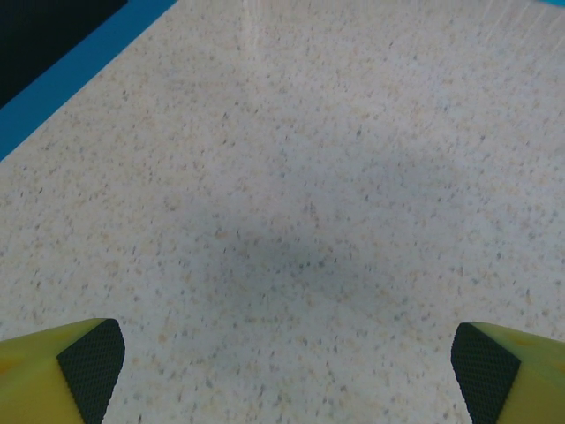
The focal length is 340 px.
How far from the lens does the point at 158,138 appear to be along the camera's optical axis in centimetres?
26.0

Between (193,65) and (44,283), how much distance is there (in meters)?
0.205

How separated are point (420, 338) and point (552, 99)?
0.237 metres

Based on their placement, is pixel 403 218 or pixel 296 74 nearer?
pixel 403 218

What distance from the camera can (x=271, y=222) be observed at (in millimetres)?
228

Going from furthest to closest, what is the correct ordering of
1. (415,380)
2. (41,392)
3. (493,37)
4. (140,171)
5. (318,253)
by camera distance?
1. (493,37)
2. (140,171)
3. (318,253)
4. (415,380)
5. (41,392)

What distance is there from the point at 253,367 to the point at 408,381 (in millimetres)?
84

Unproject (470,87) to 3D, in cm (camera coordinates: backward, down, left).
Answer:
(-28.8, -10.5, -16.0)

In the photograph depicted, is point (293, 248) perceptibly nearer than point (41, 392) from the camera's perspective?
No

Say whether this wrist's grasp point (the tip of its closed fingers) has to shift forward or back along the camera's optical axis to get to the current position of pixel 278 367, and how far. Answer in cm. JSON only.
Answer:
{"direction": "forward", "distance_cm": 9.3}

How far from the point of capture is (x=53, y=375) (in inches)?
2.65

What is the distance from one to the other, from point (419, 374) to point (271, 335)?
83 mm

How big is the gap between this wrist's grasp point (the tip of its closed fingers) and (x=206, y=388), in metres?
0.114

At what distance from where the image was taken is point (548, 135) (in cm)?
26.4

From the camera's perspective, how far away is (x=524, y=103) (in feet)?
0.916

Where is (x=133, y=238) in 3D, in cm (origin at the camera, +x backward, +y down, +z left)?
(-22.1, 1.8, 9.6)

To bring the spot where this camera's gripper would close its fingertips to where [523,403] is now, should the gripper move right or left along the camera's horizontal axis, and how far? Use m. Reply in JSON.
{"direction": "right", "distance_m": 0.046}

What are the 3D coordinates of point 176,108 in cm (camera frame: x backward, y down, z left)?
(-27.5, -8.3, 8.5)

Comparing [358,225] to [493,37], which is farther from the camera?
[493,37]

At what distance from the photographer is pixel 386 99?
0.280 metres

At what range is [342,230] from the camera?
0.739ft

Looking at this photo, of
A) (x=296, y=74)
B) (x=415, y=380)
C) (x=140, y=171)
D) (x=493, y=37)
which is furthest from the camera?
(x=493, y=37)

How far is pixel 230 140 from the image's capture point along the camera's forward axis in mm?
259

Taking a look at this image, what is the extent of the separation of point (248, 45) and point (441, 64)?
0.568 ft

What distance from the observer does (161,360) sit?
187mm

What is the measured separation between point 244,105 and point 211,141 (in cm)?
4.3

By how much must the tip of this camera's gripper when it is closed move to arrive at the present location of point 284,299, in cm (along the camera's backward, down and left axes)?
(-11.0, 1.8, 0.0)
